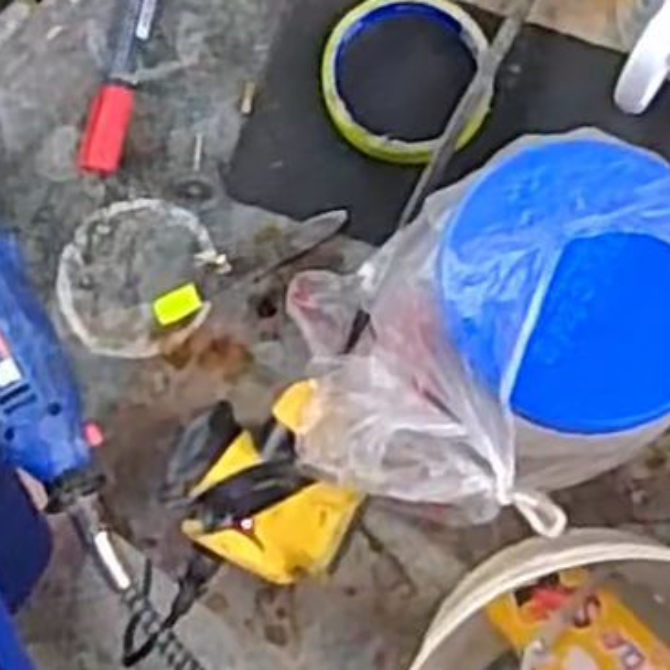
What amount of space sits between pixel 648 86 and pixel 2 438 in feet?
1.119

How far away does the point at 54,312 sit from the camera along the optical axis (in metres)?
0.662

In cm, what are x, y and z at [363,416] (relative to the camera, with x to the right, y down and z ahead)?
(1.2, 3.3, 55.9)

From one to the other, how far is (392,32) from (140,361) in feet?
0.685

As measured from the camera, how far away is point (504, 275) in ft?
1.663

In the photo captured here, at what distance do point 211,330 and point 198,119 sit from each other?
10.9 centimetres

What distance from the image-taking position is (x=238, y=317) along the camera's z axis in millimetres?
655

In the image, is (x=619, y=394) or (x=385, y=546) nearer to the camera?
(x=619, y=394)

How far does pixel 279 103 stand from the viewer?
667 mm

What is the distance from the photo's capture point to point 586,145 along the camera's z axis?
0.531 metres

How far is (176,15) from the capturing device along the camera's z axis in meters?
0.683

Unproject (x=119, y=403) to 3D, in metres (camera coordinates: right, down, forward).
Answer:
(-0.103, 0.032, 0.652)

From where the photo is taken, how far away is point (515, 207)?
52.5 centimetres

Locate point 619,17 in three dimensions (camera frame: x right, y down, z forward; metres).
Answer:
(0.148, -0.165, 0.663)

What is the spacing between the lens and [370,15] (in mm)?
665

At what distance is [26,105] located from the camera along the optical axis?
68.2cm

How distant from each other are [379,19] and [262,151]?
92mm

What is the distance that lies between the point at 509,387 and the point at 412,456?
77 millimetres

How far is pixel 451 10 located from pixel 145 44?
16.0 cm
